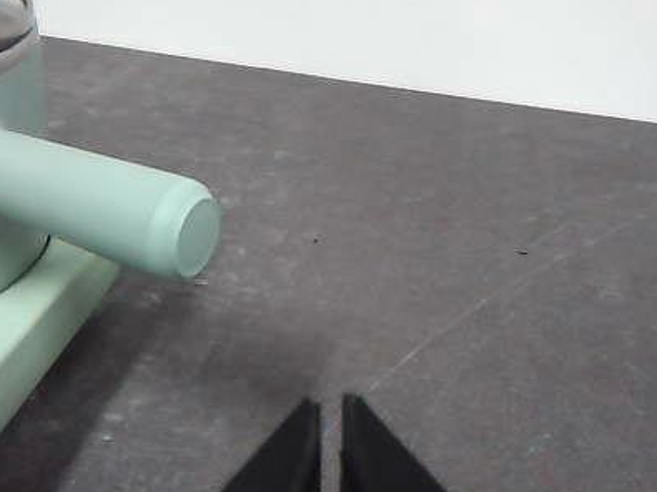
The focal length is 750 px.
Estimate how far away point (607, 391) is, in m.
0.353
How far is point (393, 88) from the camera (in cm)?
72.2
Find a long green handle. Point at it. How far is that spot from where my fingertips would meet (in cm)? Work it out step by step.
Where the fingertips would meet: at (333, 423), depth ≈ 12.3 cm
Long green handle: at (83, 200), depth ≈ 22.3 cm
Ahead = object depth - fingertip depth = 22.3 - 12.3 = 10.0 cm
Right of the fingertips ≈ -7.3 cm
Down from the fingertips ≈ -4.2 cm
Total distance = √(ahead² + right² + down²) = √(10.0² + (-7.3)² + (-4.2)²) = 13.1 cm
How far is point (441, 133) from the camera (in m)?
0.630
